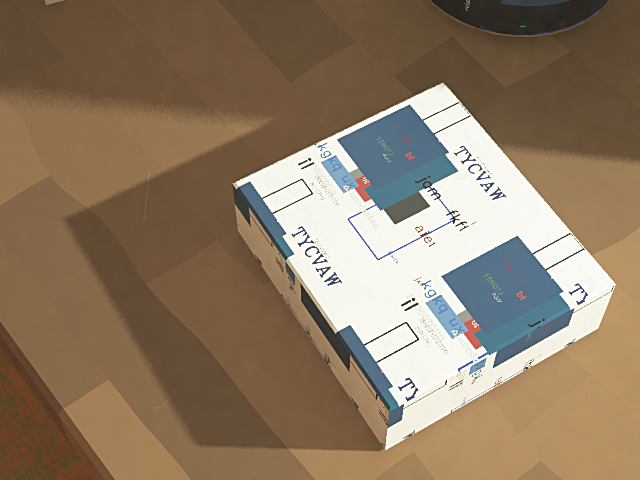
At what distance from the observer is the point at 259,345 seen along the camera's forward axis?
342mm

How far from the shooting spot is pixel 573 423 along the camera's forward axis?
328 mm

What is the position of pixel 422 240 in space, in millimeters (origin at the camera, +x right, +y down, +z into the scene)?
(28, 0, 329)

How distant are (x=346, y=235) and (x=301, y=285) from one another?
0.02 metres

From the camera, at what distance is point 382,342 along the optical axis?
0.31 metres

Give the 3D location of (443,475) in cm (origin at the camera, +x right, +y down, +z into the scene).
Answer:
(3.3, 6.4, 32.0)

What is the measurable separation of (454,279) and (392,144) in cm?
4.9

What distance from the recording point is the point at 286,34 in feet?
1.33

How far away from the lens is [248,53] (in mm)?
402

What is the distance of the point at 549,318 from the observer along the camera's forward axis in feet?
1.04

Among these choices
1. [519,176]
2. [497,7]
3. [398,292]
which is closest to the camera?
[398,292]

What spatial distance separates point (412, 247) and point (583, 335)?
5.8 centimetres

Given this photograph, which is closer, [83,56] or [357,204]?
[357,204]

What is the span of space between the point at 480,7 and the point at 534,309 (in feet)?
0.40

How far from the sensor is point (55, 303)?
350 mm

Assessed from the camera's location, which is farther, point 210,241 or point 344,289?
point 210,241

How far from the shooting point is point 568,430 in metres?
0.33

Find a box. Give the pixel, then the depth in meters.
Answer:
[419, 261], 0.326 meters
